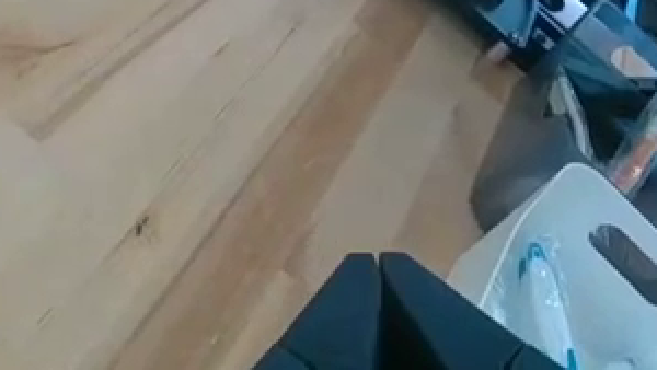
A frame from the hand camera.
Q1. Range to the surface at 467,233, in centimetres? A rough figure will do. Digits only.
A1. 41

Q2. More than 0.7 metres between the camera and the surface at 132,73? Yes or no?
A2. No.

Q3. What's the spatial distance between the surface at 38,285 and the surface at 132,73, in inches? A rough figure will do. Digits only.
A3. 5

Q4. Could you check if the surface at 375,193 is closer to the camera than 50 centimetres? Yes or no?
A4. Yes.

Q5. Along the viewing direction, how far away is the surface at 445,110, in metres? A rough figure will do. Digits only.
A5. 0.46

